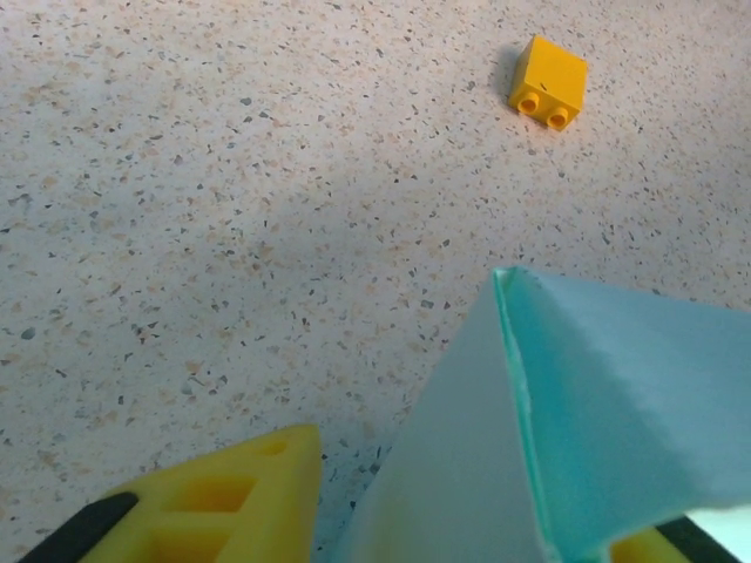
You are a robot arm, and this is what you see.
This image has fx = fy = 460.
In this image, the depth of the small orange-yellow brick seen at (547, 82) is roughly 8.4in.
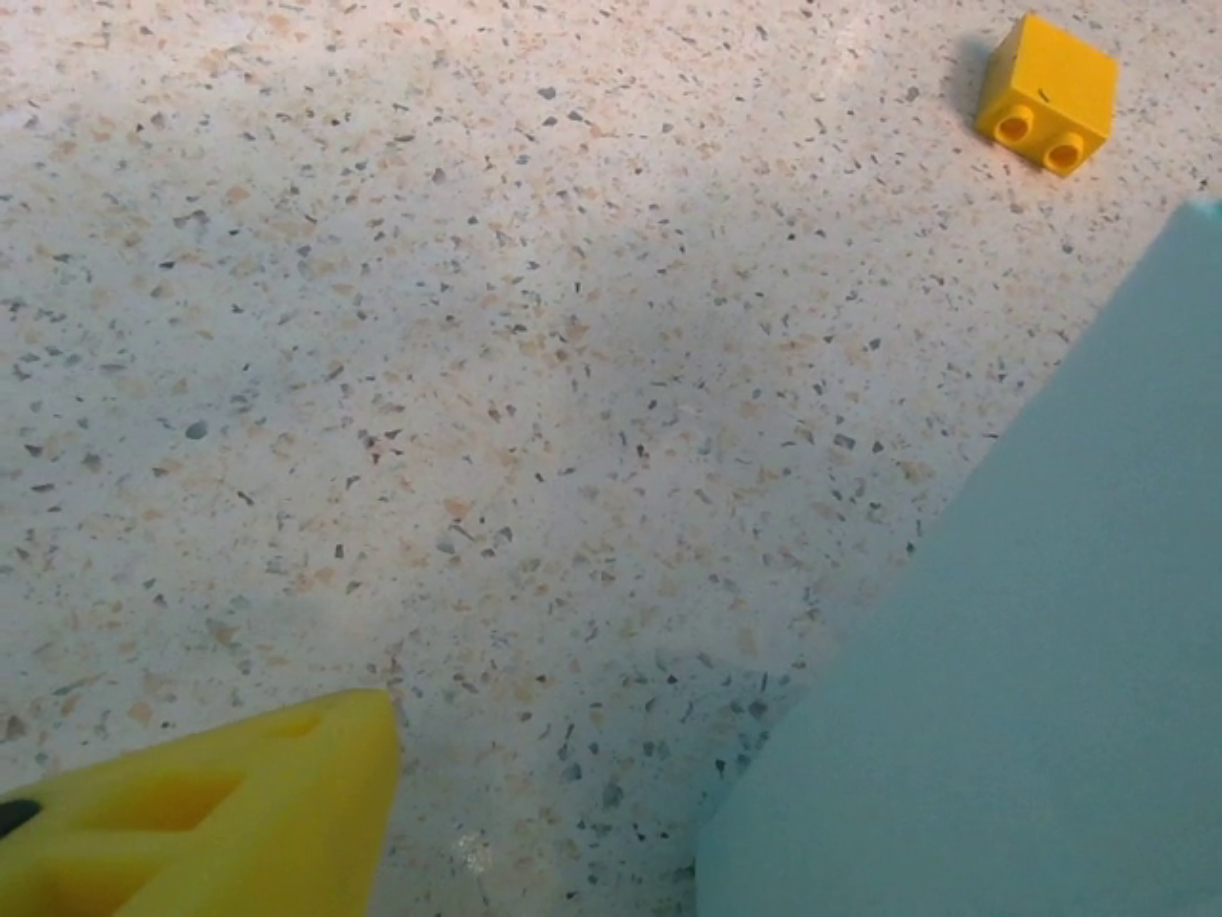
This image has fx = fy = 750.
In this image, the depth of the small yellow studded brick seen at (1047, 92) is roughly 7.9in.
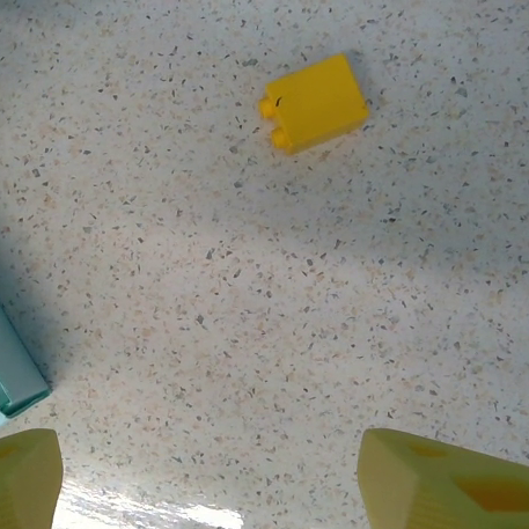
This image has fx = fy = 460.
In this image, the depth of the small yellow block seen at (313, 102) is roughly 8.0in.
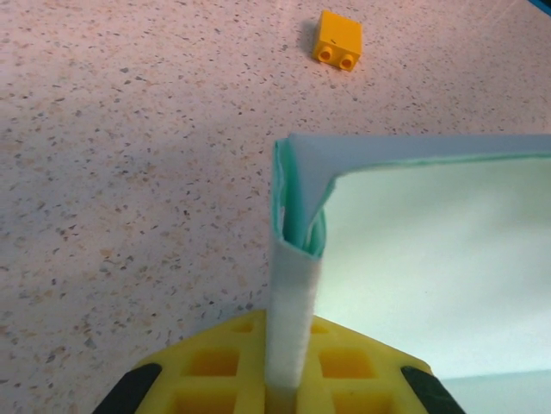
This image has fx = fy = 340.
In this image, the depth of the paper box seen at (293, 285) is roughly 1.9in.
